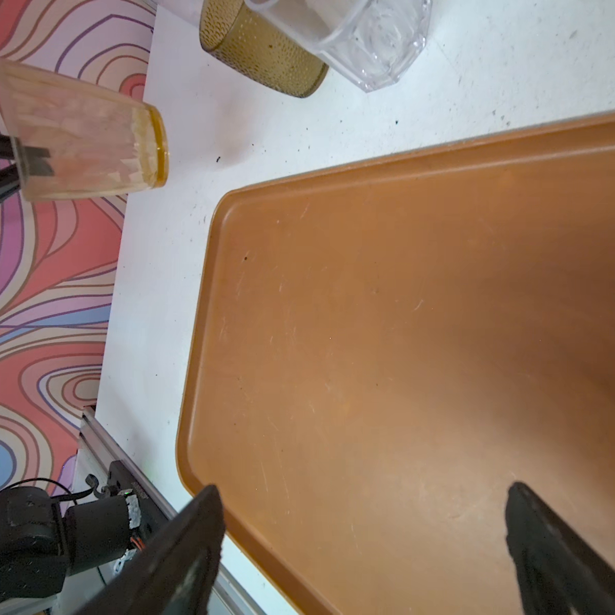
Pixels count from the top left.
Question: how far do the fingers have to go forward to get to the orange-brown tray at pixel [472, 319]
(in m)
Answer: 0.092m

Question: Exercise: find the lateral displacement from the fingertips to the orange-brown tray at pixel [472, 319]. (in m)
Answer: 0.060m right

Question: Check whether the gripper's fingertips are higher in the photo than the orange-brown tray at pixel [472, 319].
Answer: no

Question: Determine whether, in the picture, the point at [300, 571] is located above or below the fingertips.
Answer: below

